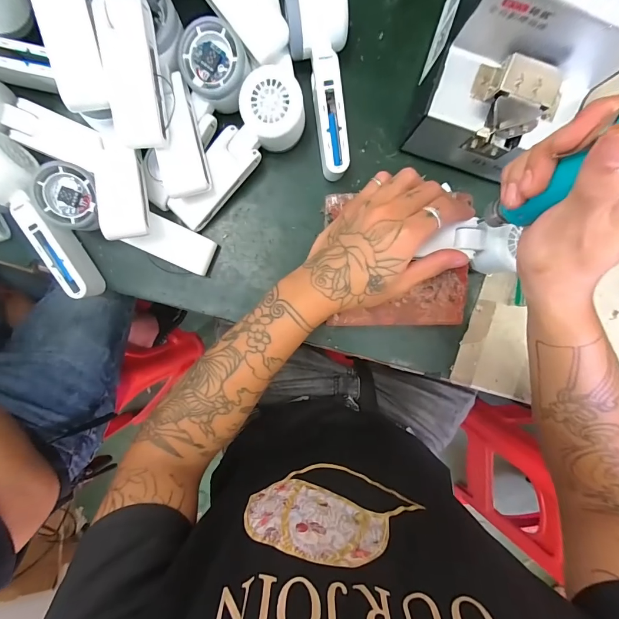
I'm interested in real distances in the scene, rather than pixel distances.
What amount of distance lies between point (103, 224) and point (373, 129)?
28.7 centimetres

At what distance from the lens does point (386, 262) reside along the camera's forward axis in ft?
0.943

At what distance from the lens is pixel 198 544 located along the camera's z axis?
24.5 centimetres

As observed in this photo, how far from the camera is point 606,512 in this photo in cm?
29.8

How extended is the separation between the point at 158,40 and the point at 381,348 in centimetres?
36.2

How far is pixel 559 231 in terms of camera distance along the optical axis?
0.706 feet

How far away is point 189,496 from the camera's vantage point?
299mm

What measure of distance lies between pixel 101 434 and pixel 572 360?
0.710m

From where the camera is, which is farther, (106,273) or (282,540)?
(106,273)

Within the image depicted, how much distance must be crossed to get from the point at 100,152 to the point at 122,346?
382 millimetres

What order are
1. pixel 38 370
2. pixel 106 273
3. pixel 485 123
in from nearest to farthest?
pixel 485 123 < pixel 106 273 < pixel 38 370

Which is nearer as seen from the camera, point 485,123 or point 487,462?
point 485,123

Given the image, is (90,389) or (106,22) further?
(90,389)

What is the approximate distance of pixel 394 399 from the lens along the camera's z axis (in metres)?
0.557

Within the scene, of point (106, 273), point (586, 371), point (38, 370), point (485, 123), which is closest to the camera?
point (586, 371)

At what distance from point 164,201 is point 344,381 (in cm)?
36.1

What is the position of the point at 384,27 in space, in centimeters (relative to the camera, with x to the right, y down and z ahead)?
(7.4, -28.2, 37.8)

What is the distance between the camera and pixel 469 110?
310 millimetres

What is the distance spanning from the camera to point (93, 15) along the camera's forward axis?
0.285 metres

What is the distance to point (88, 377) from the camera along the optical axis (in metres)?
0.551

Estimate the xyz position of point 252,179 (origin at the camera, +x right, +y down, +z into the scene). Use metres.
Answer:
(-0.062, -0.136, 0.381)

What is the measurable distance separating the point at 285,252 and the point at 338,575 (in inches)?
11.88

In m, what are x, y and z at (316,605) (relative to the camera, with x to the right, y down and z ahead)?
(0.004, 0.182, 0.194)
